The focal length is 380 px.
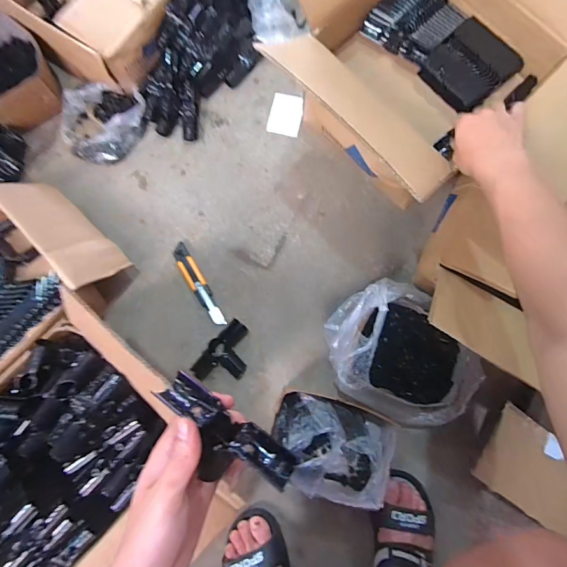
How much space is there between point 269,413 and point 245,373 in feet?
0.289

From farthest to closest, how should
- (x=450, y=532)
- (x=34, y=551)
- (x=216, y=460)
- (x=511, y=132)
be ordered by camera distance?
(x=450, y=532), (x=34, y=551), (x=511, y=132), (x=216, y=460)

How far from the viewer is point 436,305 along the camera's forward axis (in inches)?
22.88

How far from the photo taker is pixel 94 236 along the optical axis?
29.84 inches

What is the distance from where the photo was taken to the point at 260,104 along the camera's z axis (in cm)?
86.5

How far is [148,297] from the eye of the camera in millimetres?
771

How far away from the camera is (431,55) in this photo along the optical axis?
2.160ft

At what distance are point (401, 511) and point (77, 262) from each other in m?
0.714

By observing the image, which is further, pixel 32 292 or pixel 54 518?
pixel 32 292

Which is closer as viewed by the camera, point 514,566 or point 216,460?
point 216,460

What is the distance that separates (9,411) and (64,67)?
0.744 metres

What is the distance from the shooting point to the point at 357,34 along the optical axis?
0.687m

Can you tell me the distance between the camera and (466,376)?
0.675 metres

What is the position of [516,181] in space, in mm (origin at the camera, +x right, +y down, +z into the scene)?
(254, -111, 418)

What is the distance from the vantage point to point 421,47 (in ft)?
2.173

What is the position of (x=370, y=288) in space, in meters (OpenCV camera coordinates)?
(0.151, 0.009, 0.668)

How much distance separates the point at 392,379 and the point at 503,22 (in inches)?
24.92

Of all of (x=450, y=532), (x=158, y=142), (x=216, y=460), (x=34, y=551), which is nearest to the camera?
(x=216, y=460)

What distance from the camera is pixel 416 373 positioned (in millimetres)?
722

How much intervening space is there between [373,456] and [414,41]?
73.1cm

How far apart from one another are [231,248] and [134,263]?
20.4cm

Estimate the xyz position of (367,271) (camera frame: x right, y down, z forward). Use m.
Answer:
(0.172, -0.025, 0.787)

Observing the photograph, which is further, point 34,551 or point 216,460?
point 34,551
